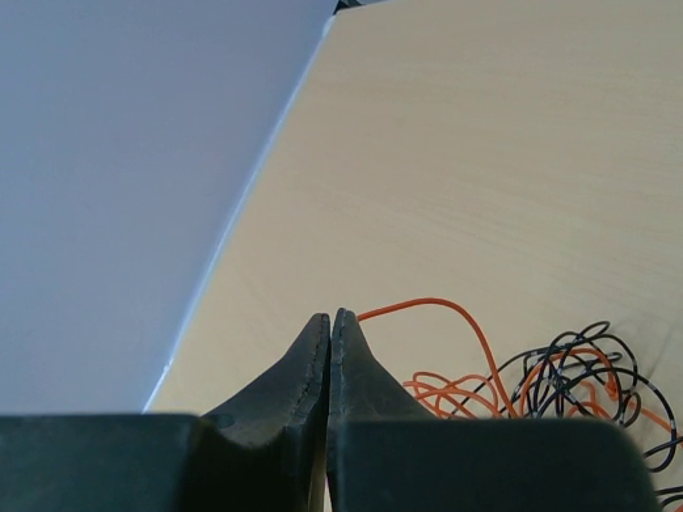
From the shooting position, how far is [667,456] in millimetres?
182

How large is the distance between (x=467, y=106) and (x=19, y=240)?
0.526 meters

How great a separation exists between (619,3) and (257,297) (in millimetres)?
391

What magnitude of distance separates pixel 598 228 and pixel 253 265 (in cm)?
39.2

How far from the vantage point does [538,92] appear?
0.306m

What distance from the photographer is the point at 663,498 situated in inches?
7.19

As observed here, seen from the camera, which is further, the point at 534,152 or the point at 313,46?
the point at 313,46

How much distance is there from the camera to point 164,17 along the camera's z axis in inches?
23.27

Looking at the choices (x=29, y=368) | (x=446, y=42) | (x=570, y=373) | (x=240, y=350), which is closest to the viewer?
(x=570, y=373)

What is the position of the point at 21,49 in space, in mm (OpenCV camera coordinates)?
(-334, -216, 544)

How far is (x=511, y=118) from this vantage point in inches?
12.47

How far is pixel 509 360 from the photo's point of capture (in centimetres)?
25.5

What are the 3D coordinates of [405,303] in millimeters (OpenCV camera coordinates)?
(42, 31, 334)

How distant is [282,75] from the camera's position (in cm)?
66.7

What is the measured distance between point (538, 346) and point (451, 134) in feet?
0.566

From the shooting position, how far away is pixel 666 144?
0.749 ft

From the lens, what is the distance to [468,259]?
11.94 inches

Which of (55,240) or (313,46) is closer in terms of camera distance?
(55,240)

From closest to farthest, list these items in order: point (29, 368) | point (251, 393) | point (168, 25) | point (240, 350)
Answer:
point (251, 393), point (240, 350), point (168, 25), point (29, 368)

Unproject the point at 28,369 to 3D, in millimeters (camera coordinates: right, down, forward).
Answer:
(-392, 143, 650)

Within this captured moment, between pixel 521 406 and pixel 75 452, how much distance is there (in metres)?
0.236

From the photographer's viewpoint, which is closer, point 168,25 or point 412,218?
point 412,218

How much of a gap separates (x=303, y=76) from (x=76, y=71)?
0.264m
